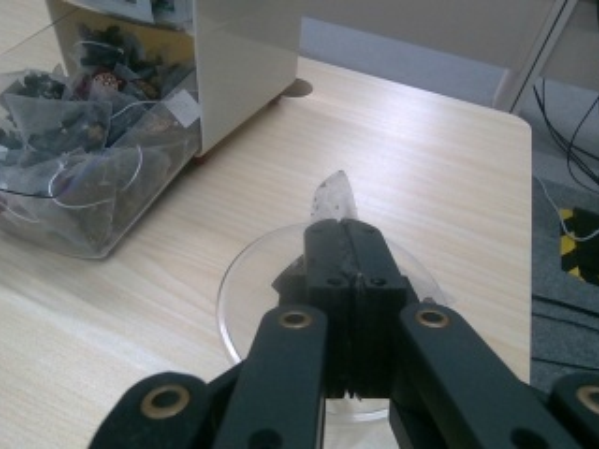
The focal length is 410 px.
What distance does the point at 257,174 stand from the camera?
31.8 cm

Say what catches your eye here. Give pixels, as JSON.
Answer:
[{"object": "tea bag", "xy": [334, 199]}, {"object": "clear dish", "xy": [242, 281]}]

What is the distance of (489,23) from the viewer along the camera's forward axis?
1.358 m

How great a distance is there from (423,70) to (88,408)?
182.4 cm

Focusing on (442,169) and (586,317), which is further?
(586,317)

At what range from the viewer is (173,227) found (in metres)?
0.269

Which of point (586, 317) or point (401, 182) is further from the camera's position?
point (586, 317)

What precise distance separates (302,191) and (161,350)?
154mm

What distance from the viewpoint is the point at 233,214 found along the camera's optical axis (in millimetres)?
283

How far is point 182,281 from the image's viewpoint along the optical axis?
23.9 cm

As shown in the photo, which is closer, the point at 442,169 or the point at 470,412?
the point at 470,412

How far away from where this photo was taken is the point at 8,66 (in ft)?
0.856

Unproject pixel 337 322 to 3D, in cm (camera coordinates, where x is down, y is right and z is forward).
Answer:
(2.0, 0.8, 8.2)

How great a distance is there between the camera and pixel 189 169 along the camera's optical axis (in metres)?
0.314

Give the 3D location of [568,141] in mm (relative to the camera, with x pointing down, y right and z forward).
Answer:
(-339, 1094, 1641)

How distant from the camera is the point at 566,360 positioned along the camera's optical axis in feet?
3.440

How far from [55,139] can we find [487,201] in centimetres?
30.8

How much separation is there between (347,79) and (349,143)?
0.438ft
